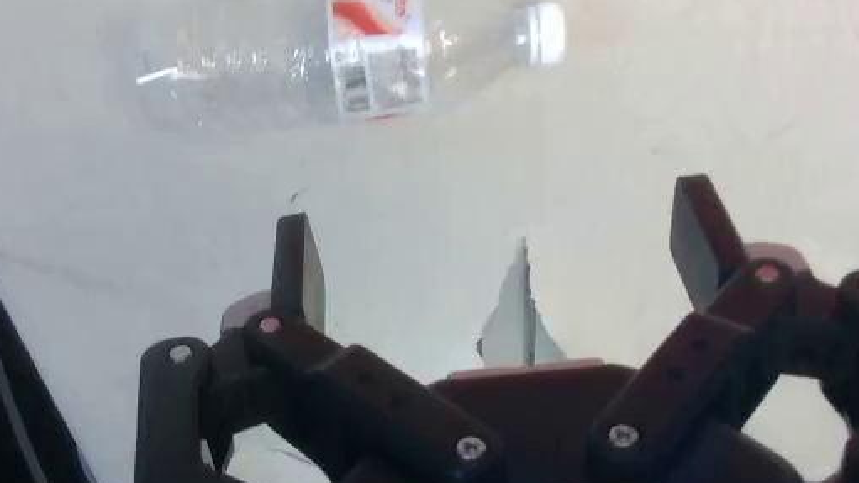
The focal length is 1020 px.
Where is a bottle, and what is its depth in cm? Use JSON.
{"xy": [411, 44], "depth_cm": 51.5}
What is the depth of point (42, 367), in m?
0.794
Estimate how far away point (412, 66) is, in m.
0.521
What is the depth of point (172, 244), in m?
0.698
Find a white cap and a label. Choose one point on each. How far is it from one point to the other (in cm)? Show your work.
White cap: at (545, 14), depth ≈ 52.6 cm
Label: at (374, 15), depth ≈ 51.6 cm
Difference across the image ≈ 8.8 cm
Depth difference = 52.6 − 51.6 = 1.0 cm
Total distance = √(difference across the image² + depth difference²) = √(8.8² + 1.0²) = 8.9 cm
